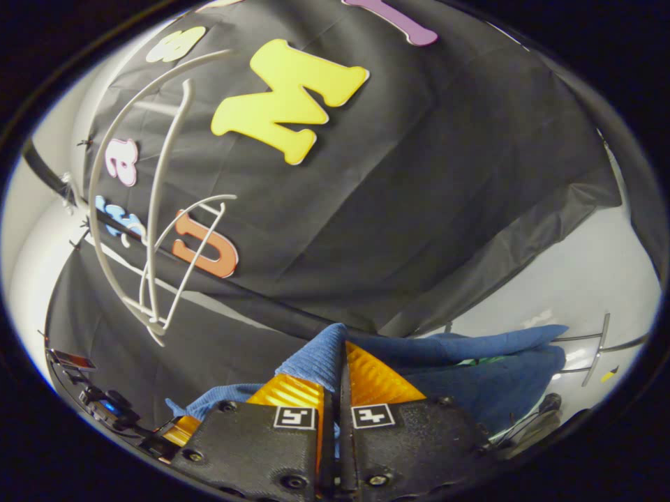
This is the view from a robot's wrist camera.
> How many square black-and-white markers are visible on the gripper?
There are two square markers on the gripper.
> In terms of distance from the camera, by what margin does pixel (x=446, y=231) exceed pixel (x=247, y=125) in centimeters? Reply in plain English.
The camera's distance to pixel (x=446, y=231) is greater than its distance to pixel (x=247, y=125) by 26.9 cm.
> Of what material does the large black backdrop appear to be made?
It appears to be made of fabric.
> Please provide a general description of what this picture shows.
A wide-angle view shows a dark gripper holding blue cloth in front of a black backdrop decorated with colourful letters, with white hanger-like frames at the left.
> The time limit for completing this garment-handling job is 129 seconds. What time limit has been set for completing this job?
The time limit is 129 seconds.
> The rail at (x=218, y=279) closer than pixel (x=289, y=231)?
nope
